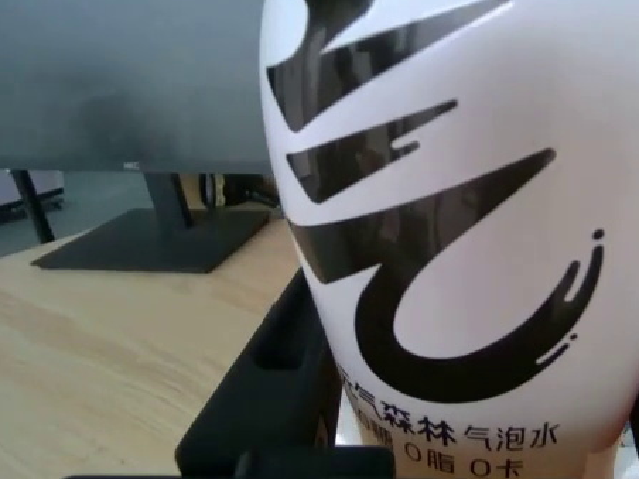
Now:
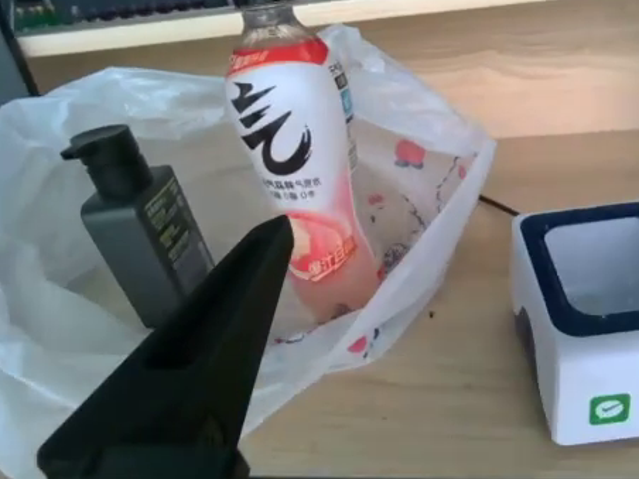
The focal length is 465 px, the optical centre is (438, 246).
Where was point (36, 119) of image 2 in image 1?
hidden
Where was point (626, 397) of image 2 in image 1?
out of view
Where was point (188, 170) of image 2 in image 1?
hidden
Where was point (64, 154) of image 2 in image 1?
hidden
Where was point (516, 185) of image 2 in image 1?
out of view
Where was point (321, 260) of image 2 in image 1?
hidden
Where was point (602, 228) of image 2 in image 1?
out of view
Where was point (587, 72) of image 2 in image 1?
out of view
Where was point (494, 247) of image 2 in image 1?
out of view
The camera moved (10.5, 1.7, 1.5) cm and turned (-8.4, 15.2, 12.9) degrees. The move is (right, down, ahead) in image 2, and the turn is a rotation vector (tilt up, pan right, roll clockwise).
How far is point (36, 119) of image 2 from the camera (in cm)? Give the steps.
Match in image 1: hidden, so can't triangulate
Depth by eye: about 30.3 cm
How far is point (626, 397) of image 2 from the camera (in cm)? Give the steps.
Match in image 1: out of view, so can't triangulate
Depth by eye: about 21.2 cm
